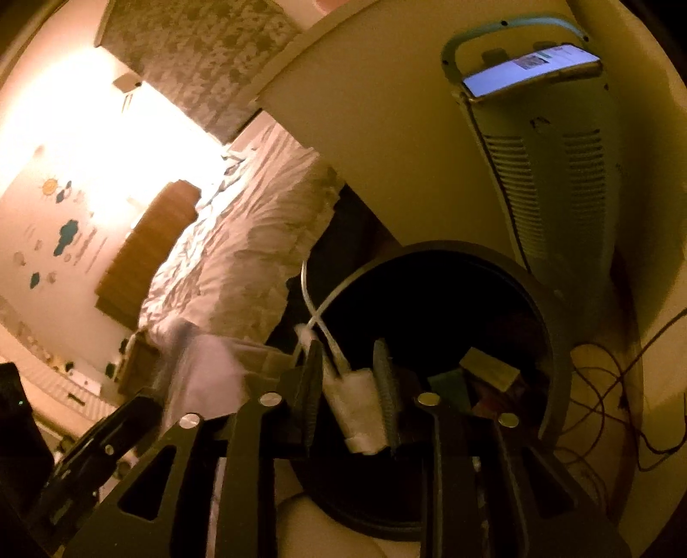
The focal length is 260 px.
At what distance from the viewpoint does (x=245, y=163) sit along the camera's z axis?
1860 millimetres

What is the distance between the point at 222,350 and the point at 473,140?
49.5 centimetres

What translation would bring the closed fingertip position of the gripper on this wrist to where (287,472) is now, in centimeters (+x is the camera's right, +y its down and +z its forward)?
(-5.4, 13.5, 6.9)

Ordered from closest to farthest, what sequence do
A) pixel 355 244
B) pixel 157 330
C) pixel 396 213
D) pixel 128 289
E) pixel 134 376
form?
pixel 396 213
pixel 355 244
pixel 157 330
pixel 134 376
pixel 128 289

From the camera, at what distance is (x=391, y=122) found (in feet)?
1.26

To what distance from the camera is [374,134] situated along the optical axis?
41.5 cm

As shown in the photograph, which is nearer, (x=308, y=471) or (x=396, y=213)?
(x=308, y=471)

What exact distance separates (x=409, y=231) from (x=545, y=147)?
442 millimetres

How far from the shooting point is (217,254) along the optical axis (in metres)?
0.79

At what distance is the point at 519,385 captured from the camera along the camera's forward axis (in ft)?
0.97

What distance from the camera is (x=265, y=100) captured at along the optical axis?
389 millimetres

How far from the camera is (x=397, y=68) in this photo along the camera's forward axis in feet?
0.96

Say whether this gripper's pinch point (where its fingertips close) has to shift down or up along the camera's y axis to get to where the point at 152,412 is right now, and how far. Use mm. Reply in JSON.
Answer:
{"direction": "down", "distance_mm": 33}

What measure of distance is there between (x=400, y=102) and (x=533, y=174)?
240mm

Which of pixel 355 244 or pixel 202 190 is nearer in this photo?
pixel 355 244

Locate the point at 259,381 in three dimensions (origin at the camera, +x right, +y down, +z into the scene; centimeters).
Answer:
(-9.0, 10.0, 25.7)

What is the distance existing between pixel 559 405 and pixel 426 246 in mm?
194

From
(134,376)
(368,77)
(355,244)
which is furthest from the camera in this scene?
(134,376)

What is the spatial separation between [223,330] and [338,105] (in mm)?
531

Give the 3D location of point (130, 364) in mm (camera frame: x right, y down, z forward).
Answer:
(-1709, 616, 1539)

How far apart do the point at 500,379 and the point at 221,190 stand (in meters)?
2.44

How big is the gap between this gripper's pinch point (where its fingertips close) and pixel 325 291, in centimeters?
66.9

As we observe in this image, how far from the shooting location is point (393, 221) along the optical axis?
2.011 ft

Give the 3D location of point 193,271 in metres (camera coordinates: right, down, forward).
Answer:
(-0.829, -0.082, 1.284)

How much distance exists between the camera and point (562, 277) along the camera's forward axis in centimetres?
32.6

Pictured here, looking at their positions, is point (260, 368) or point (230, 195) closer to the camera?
point (260, 368)

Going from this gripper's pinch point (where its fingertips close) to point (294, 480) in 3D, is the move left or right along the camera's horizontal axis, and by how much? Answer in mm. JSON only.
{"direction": "left", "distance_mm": 48}
